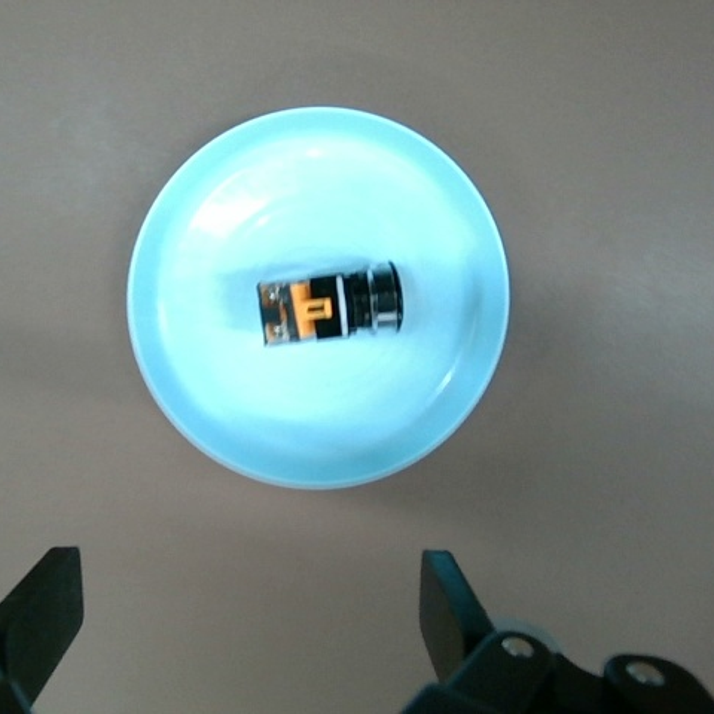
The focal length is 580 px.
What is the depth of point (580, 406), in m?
0.310
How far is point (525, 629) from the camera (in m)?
0.339
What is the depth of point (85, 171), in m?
0.290
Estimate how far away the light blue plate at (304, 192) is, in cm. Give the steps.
Real span ~ 18.6 cm
Edges: (128, 298), (507, 298)
Apparent span = 507 - 128 = 379 px
Distance = focal length * real span / apparent span = 580 * 18.6 / 379 = 28.5 cm
